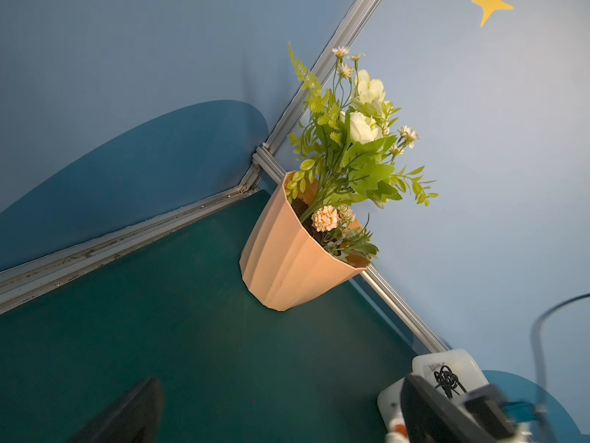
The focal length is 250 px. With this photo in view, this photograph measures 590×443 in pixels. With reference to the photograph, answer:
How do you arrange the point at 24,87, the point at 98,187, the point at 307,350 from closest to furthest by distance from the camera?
the point at 24,87
the point at 98,187
the point at 307,350

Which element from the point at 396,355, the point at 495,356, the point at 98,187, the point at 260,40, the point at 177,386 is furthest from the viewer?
the point at 495,356

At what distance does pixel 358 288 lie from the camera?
66.2 centimetres

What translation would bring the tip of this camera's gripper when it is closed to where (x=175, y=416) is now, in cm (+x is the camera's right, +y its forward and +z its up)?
(-13.1, 17.0, -15.0)

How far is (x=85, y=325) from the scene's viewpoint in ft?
0.862

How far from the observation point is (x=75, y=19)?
0.634 feet

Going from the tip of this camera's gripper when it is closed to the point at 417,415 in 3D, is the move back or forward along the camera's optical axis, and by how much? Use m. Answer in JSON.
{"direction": "back", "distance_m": 0.018}

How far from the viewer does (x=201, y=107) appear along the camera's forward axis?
14.24 inches

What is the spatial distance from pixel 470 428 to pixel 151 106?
14.25 inches

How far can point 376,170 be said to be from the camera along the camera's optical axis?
0.318m

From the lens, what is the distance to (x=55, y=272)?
277 mm

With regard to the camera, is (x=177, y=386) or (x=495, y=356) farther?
(x=495, y=356)

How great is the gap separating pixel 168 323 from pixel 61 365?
0.109 metres

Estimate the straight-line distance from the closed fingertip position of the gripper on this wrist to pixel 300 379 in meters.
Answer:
0.347

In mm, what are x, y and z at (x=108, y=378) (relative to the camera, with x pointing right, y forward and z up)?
(-201, 247, -158)

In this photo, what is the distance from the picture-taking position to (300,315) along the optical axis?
47.2cm

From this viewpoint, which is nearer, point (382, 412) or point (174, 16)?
point (174, 16)

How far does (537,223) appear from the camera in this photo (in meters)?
0.509

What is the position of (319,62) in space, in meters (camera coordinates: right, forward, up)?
(0.051, 0.559, 0.316)

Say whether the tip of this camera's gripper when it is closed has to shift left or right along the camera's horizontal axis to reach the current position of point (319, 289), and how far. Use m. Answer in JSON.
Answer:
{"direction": "right", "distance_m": 0.043}

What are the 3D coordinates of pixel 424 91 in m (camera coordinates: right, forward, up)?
(0.250, 0.511, 0.232)

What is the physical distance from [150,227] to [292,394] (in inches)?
13.36

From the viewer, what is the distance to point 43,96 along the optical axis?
20.4cm

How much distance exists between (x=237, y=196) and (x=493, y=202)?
0.541 metres

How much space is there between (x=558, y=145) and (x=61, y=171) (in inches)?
29.06

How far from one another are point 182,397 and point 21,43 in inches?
13.19

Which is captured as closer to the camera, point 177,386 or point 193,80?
point 177,386
